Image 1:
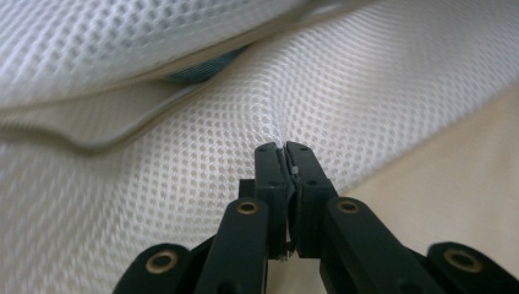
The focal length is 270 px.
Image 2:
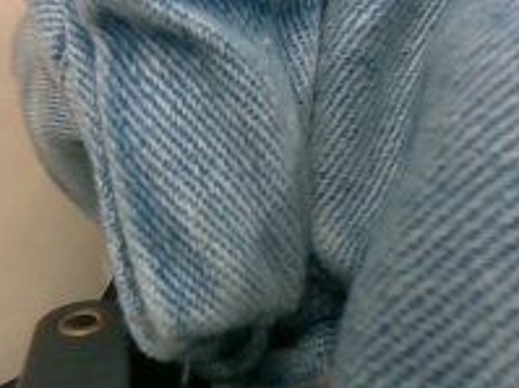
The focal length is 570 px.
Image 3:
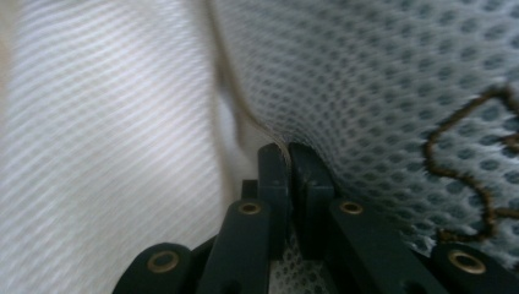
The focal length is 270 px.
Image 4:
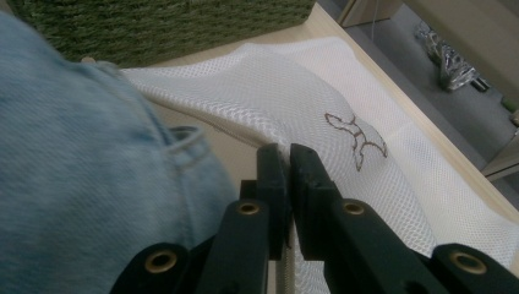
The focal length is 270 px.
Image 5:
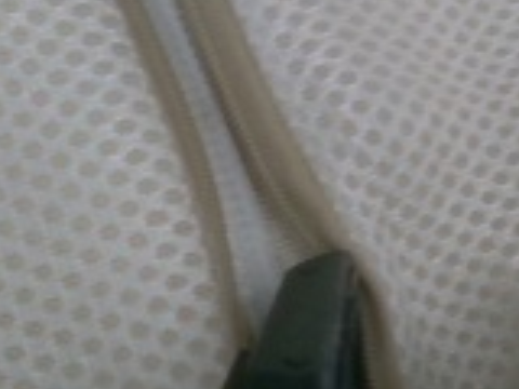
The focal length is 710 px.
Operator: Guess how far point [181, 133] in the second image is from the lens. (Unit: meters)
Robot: 0.070 meters
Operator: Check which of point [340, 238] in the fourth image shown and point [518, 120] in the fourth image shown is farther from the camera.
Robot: point [518, 120] in the fourth image shown
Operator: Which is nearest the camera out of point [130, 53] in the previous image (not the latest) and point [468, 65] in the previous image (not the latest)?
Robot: point [130, 53] in the previous image (not the latest)
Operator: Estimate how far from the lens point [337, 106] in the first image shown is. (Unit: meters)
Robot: 0.123 meters
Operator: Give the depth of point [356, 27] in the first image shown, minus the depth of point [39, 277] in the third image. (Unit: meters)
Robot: 0.038 meters
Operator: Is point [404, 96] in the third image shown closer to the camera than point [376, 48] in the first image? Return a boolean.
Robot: true
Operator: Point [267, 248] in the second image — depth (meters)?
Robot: 0.074 meters
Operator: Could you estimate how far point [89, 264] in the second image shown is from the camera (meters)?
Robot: 0.215 meters
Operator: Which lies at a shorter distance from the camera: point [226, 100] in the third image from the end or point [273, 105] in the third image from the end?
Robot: point [273, 105] in the third image from the end
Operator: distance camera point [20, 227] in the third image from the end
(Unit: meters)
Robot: 0.107 meters
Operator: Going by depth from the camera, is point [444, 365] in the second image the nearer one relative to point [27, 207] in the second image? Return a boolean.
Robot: true
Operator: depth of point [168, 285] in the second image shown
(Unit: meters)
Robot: 0.071 meters
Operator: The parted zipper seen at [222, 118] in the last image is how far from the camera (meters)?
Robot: 0.095 meters
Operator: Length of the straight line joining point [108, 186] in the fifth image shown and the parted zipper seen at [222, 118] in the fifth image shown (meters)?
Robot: 0.017 meters
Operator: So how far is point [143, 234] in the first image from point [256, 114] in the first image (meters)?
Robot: 0.065 meters
